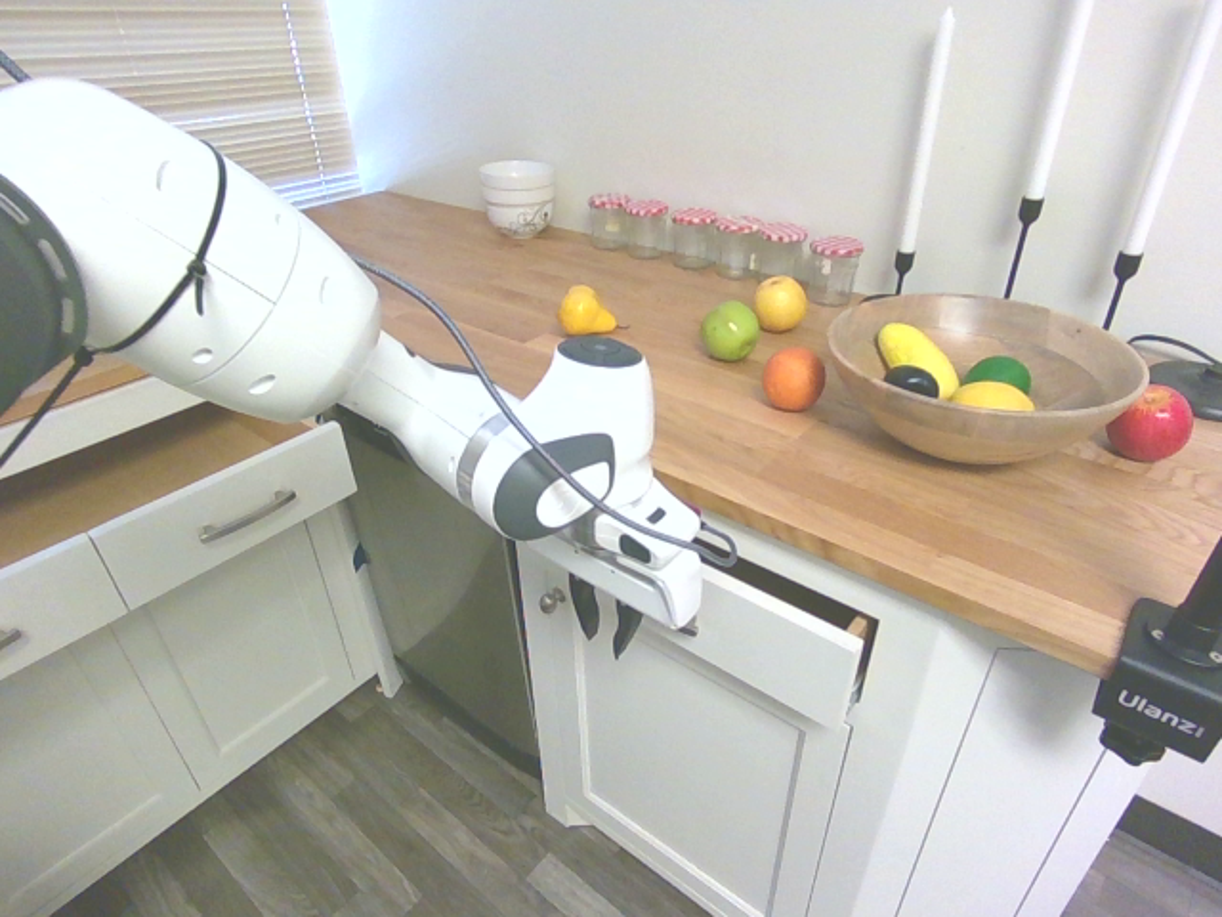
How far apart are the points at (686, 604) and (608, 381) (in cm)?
21.9
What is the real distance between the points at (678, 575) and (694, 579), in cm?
2.2
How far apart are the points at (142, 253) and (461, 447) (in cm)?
28.1
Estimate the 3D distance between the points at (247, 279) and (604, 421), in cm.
29.1
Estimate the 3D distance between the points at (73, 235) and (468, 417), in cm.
30.6
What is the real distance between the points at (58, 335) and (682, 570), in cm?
47.3
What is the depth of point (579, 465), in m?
0.534
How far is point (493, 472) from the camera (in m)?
0.527
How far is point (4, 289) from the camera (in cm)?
23.2
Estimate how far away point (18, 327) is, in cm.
23.7
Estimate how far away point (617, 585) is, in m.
0.694
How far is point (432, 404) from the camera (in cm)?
57.9
